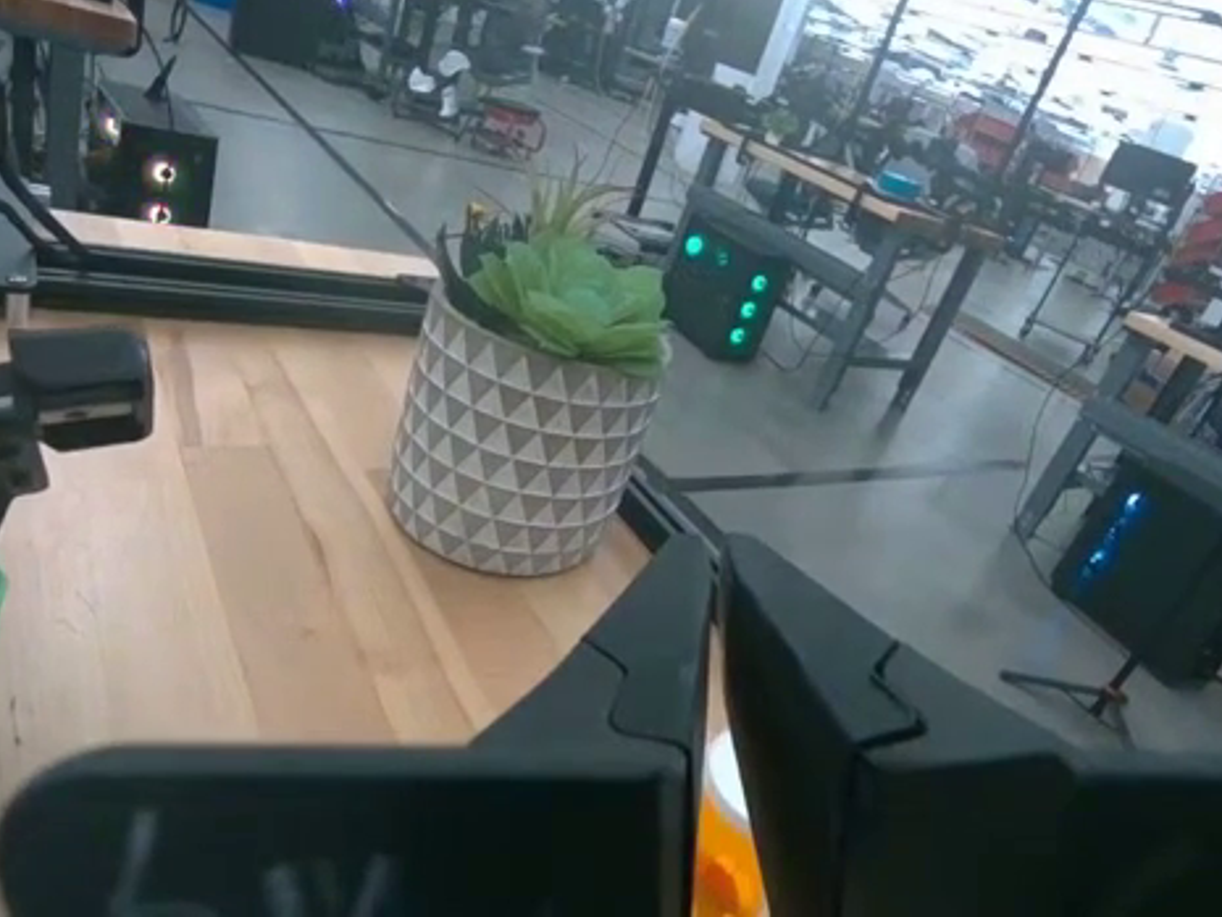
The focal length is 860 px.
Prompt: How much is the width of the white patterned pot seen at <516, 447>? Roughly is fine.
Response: 12 cm

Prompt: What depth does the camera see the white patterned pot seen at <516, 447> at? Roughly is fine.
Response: 41 cm

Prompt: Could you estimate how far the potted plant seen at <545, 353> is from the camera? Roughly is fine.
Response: 40 cm

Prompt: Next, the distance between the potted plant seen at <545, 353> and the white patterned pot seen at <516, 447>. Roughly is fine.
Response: 5 cm

